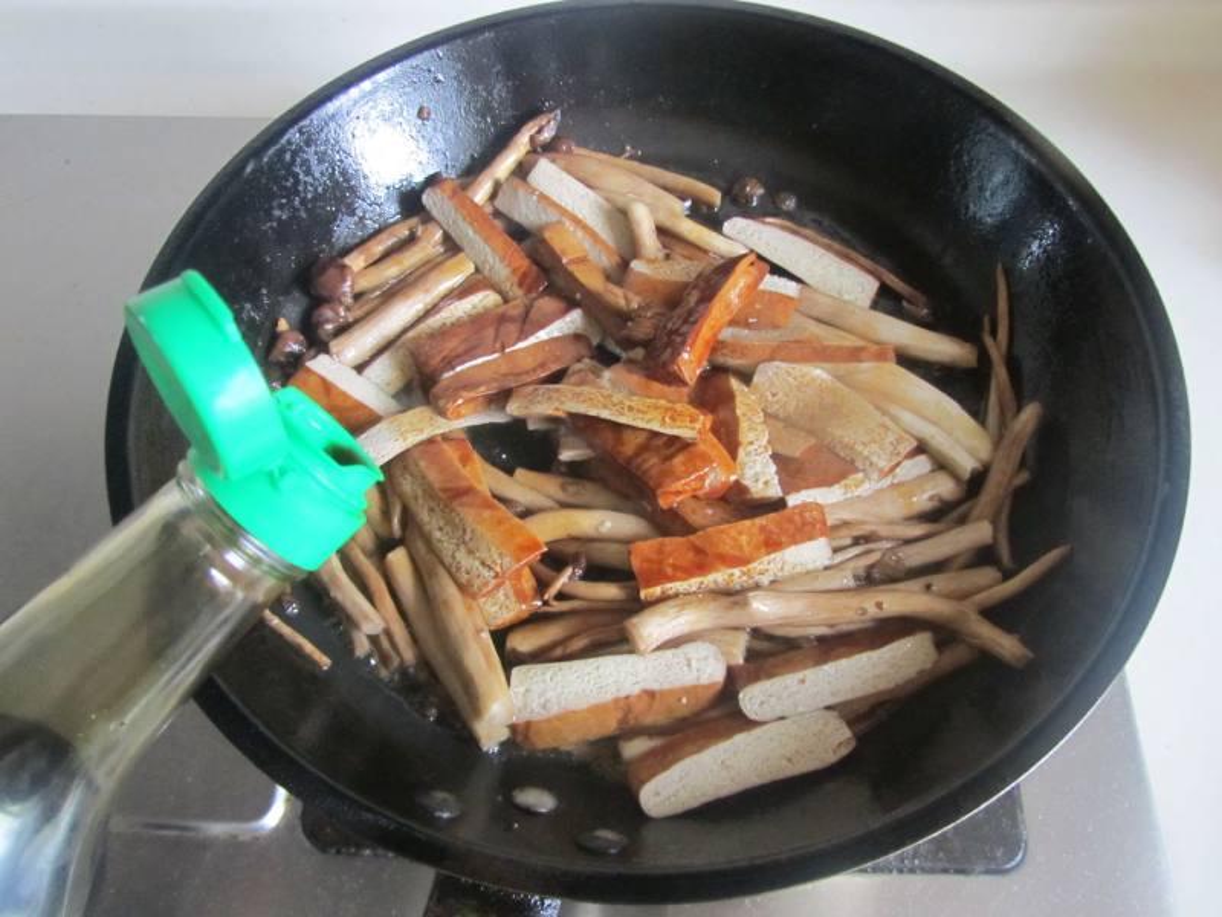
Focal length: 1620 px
<question>Depth of the green bottle cap from the viewer in cm?</question>
<answer>Its depth is about 27.5 centimeters.</answer>
<question>For the stir-fry food pile, is its width over 30 centimeters? Reply YES or NO.</question>
<answer>NO</answer>
<question>The browned tofu strip near (x=506, y=373) and the stir-fry food pile near (x=663, y=474): distance in cm?</question>
<answer>Around 5.6 centimeters.</answer>
<question>How far would I have to move to get from the green bottle cap near (x=251, y=427) to the bottle neck near (x=231, y=535) in a straight line in cm?</question>
<answer>Somewhere around 3.5 centimeters.</answer>
